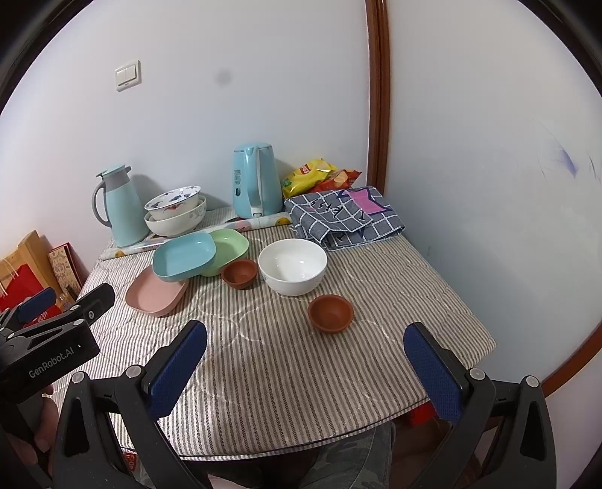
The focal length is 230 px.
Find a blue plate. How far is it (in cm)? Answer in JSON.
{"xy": [184, 255], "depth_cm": 46.6}
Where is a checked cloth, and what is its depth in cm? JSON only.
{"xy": [344, 216], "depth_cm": 58.0}
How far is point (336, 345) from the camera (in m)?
0.34
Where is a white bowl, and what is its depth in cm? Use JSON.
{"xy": [293, 266], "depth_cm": 45.4}
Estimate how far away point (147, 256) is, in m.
0.52
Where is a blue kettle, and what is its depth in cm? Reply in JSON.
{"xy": [257, 180], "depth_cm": 53.0}
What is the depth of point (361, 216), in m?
0.58
